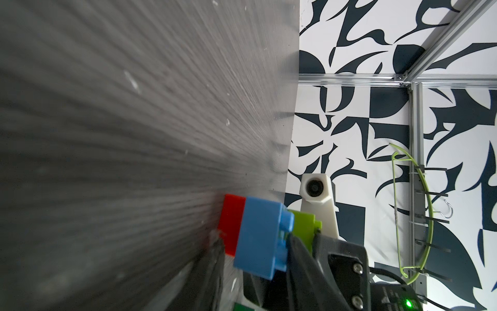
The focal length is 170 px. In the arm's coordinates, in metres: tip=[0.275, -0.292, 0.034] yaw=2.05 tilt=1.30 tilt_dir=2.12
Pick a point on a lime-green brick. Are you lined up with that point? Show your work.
Lime-green brick: at (306, 225)
Where the gripper would land if it went straight down: (236, 243)
Gap right in the picture ≈ 0.039 m
Gap up in the picture ≈ -0.014 m, after correcting for the viewing angle (in raw pixels, the point is above the landing spot)
Picture right, in the arm's axes = (cos(yaw), sin(yaw)) = (cos(2.05), sin(2.05)) = (-0.461, 0.887)
Picture up, in the arm's axes = (-sin(yaw), cos(yaw)) = (-0.887, -0.461)
Move = gap right × picture right + gap up × picture up = 0.039 × (-0.461, 0.887) + (-0.014) × (-0.887, -0.461) = (-0.006, 0.041) m
New position = tip + move = (0.275, -0.292) + (-0.006, 0.041) = (0.269, -0.251) m
Distance to move = √((-0.006)² + 0.041²) = 0.041 m
Lined up (within 0.02 m)? 0.041 ≥ 0.02, so no
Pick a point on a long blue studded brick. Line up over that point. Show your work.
Long blue studded brick: at (261, 253)
Where the gripper would land if it went straight down: (236, 243)
Gap right in the picture ≈ -0.010 m, after correcting for the viewing angle (in raw pixels, the point is right of the landing spot)
Gap up in the picture ≈ 0.010 m, after correcting for the viewing angle (in raw pixels, the point is below the landing spot)
Picture right, in the arm's axes = (cos(yaw), sin(yaw)) = (cos(2.05), sin(2.05)) = (-0.461, 0.887)
Picture up, in the arm's axes = (-sin(yaw), cos(yaw)) = (-0.887, -0.461)
Move = gap right × picture right + gap up × picture up = -0.010 × (-0.461, 0.887) + 0.010 × (-0.887, -0.461) = (-0.004, -0.013) m
New position = tip + move = (0.275, -0.292) + (-0.004, -0.013) = (0.271, -0.305) m
Distance to move = √((-0.004)² + (-0.013)²) = 0.014 m
Already lined up (within 0.02 m)? 0.014 < 0.02, so yes
